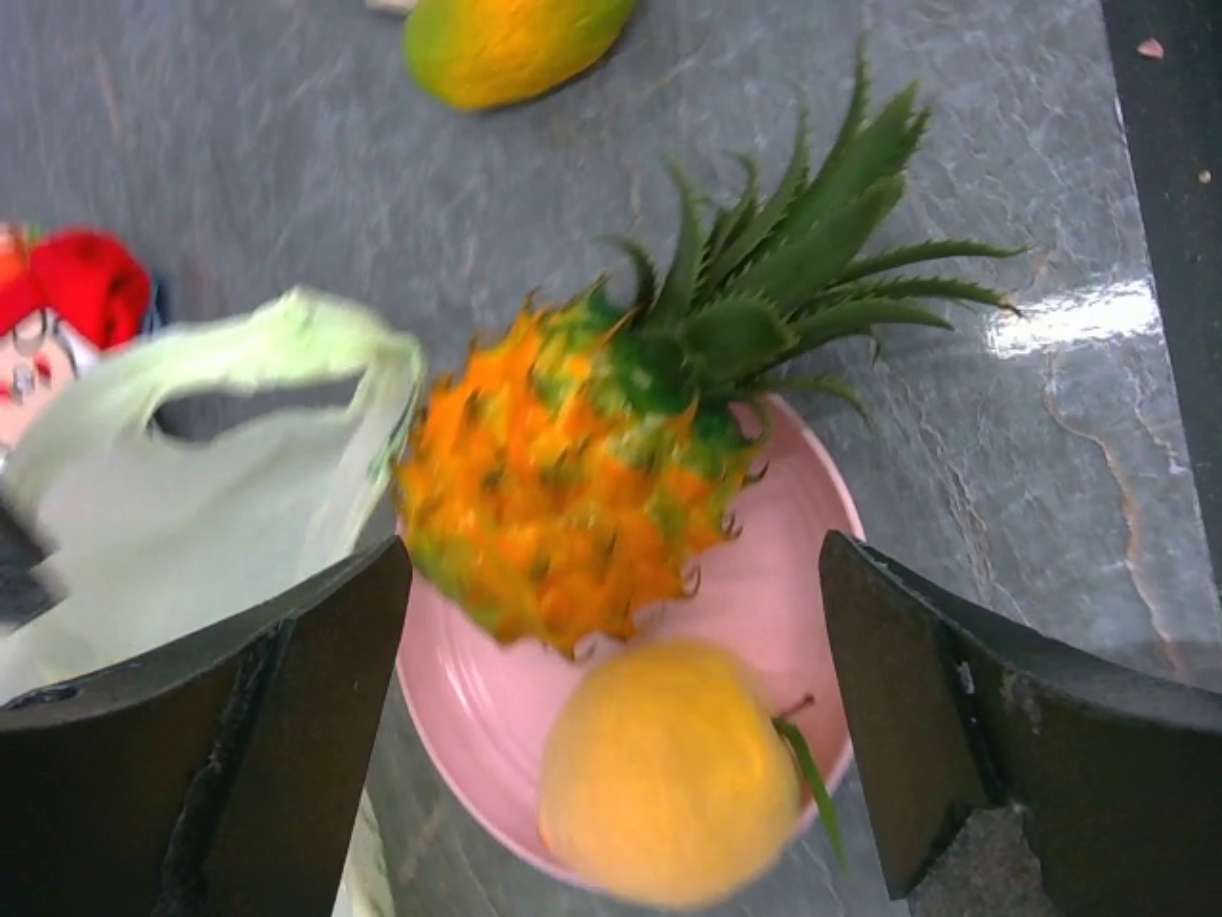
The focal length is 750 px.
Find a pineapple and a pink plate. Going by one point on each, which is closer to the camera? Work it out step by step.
Pineapple: pixel (575, 469), depth ≈ 19.6 cm
Pink plate: pixel (485, 702), depth ≈ 31.5 cm
Depths: 19.6 < 31.5
Answer: pineapple
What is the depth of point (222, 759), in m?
0.079
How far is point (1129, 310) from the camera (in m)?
0.224
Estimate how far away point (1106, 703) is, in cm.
6.8
